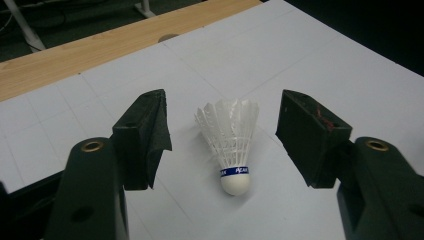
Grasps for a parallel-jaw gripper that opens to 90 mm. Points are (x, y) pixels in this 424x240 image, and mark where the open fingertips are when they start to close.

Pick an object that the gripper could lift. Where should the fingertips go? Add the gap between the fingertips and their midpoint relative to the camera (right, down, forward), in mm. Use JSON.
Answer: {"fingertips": [[193, 150], [260, 109]], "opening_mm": 85, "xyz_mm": [17, 8, 207]}

